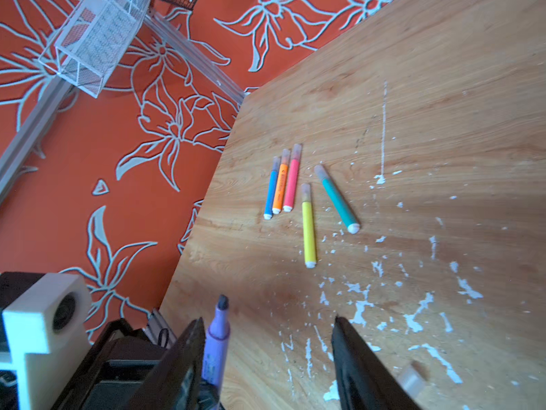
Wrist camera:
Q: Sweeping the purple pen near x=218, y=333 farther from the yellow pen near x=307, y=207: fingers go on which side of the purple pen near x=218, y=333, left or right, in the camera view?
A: right
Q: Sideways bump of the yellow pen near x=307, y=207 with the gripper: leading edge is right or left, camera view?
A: right
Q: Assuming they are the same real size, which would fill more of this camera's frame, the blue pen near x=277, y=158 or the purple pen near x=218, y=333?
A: the purple pen
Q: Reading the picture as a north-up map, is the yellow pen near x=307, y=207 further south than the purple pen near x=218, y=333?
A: no
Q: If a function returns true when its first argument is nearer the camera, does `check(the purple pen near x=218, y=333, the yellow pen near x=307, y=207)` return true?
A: yes
